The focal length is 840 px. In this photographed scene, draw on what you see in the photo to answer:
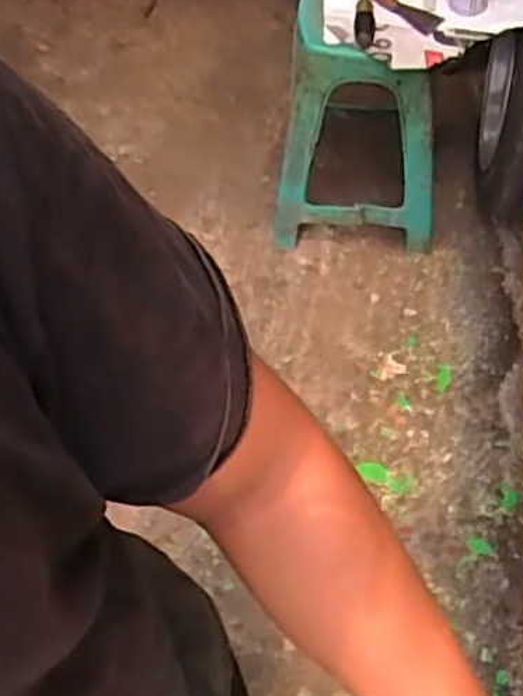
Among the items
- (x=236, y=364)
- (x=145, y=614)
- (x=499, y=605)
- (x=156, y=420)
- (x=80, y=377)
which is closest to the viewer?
(x=80, y=377)

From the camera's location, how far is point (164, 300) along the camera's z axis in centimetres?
31.0

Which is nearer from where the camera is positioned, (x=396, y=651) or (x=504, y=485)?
(x=396, y=651)

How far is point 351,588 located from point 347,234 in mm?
1336

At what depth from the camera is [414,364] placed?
1523 millimetres

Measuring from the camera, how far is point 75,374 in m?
0.267

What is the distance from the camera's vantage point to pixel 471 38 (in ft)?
4.335

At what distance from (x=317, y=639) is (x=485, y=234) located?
4.605 feet

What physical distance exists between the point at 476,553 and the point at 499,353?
0.385m

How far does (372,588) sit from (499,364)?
1193mm

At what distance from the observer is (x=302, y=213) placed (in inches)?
63.23

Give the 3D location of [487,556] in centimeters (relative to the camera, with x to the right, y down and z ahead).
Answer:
(37.4, 34.6, 136.1)

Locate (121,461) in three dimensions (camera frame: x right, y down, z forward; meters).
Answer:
(-0.049, 0.040, 0.302)

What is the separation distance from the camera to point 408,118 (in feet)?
4.511

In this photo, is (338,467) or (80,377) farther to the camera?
(338,467)

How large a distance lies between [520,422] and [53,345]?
4.416 feet

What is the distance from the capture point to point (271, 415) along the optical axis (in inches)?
15.31

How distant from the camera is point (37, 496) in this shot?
0.249m

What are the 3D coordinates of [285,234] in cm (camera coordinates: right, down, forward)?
(4.9, -22.4, 166.1)

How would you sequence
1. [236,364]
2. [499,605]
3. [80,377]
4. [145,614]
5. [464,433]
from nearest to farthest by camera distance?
1. [80,377]
2. [236,364]
3. [145,614]
4. [499,605]
5. [464,433]

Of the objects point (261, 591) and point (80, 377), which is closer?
point (80, 377)

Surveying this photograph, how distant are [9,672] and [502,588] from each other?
1.262 metres

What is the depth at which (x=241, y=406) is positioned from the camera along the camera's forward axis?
34.6cm
